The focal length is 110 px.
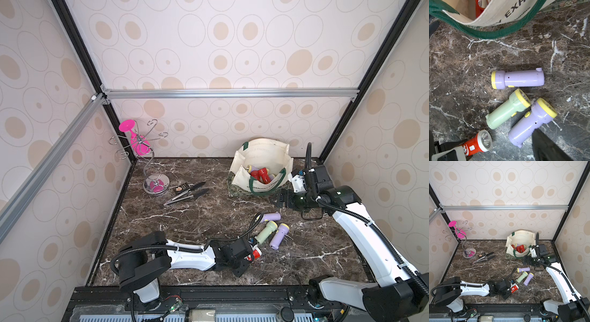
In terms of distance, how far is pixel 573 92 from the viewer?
0.293 m

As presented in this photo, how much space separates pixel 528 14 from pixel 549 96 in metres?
0.186

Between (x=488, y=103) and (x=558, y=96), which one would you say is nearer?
(x=558, y=96)

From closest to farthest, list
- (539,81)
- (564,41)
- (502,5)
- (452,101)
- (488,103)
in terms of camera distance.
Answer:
1. (502,5)
2. (539,81)
3. (564,41)
4. (488,103)
5. (452,101)

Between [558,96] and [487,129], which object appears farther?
[487,129]

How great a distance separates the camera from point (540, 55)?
30.2 centimetres

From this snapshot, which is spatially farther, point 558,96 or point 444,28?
point 444,28

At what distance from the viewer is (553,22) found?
0.295 meters

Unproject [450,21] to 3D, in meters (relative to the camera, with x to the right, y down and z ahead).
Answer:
(-0.079, -0.075, 0.132)

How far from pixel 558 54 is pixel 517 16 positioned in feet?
0.468

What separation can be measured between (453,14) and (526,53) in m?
0.213

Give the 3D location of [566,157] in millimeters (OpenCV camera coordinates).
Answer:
(31, 41, 77)

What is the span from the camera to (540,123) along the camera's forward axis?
27.1 centimetres

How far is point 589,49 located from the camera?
285 millimetres

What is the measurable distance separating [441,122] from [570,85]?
40.6cm

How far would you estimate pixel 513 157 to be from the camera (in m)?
0.320

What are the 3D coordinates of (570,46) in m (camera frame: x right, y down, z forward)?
(0.134, -0.075, 0.291)

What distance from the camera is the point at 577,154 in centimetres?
29.5

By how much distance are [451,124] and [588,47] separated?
1.390 feet

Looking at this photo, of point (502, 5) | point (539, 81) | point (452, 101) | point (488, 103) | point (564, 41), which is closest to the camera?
point (502, 5)

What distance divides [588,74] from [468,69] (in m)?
0.301

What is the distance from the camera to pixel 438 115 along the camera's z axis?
0.365 meters

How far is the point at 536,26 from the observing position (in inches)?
11.89
